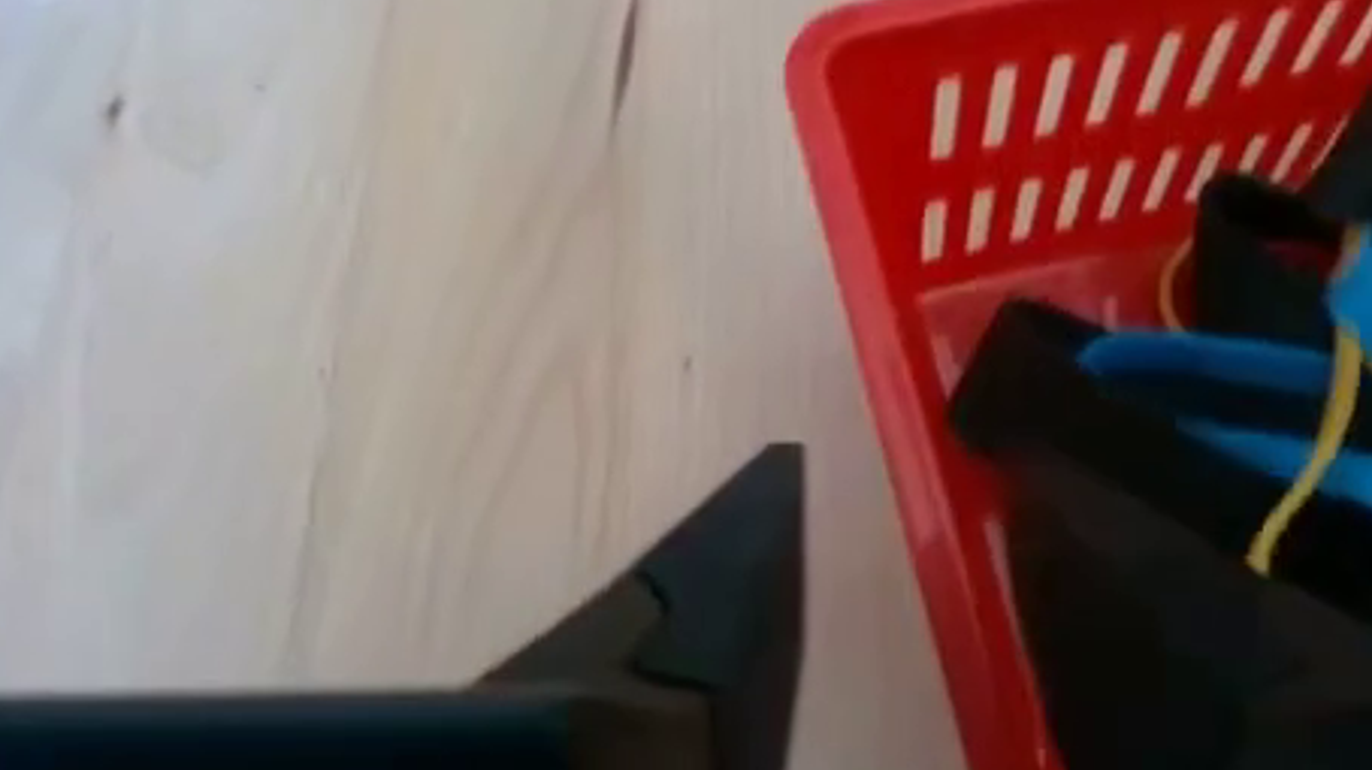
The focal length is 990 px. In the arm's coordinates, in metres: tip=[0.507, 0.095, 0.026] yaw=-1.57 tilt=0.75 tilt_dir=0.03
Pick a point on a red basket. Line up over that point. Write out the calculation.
Red basket: pixel (1025, 104)
Going straight down, the gripper lands at: (918, 489)
Error right in the picture ≈ 0.013 m
Error up in the picture ≈ 0.043 m
Picture right, in the arm's axes = (cos(yaw), sin(yaw)) = (cos(-1.57), sin(-1.57)) = (0.001, -1.000)
Picture up, in the arm's axes = (-sin(yaw), cos(yaw)) = (1.000, 0.001)
Move = error right × picture right + error up × picture up = 0.013 × (0.001, -1.000) + 0.043 × (1.000, 0.001) = (0.043, -0.013) m
Goal = tip + move = (0.507, 0.095) + (0.043, -0.013) = (0.550, 0.082) m
Distance to move = √(0.043² + (-0.013)²) = 0.045 m
Lined up to begin with (within 0.02 m)? 0.045 ≥ 0.02, so no
